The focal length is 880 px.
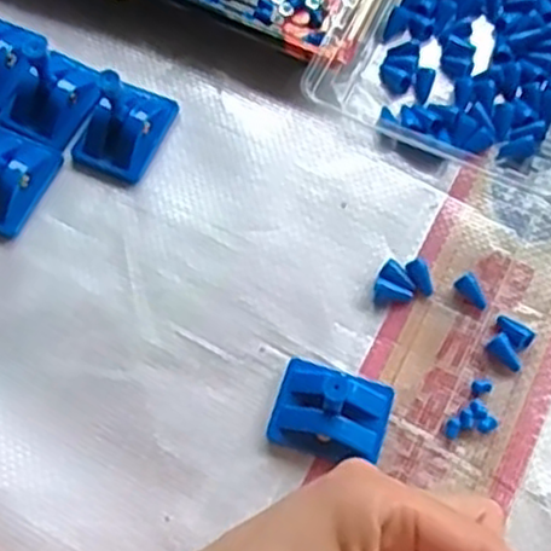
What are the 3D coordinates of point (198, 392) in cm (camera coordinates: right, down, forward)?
(-3.1, 4.7, 35.5)

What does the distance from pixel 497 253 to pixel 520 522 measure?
112 mm

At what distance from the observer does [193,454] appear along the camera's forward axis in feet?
1.133

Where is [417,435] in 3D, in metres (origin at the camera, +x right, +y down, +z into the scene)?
(0.056, 0.063, 0.347)

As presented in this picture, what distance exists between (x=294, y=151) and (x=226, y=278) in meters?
0.070

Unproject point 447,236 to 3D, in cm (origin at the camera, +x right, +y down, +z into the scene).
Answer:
(7.5, -1.7, 38.0)

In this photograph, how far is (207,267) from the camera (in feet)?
1.226

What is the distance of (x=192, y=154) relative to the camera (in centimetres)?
39.6

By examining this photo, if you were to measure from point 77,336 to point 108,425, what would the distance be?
3.9cm

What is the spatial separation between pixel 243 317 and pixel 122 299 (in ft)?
0.167

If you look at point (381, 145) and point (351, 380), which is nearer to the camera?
point (351, 380)

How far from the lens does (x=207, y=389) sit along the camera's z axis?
0.355 metres

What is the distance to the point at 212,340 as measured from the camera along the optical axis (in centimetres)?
36.2

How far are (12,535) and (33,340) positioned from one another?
76 millimetres

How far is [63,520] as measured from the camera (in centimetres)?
33.5

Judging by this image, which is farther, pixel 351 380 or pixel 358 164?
pixel 358 164

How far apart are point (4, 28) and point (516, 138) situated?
0.242 m

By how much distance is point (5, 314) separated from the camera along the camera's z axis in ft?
1.203

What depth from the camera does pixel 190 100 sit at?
408 mm

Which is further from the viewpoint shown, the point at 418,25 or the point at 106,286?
the point at 418,25

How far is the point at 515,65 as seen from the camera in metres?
0.406
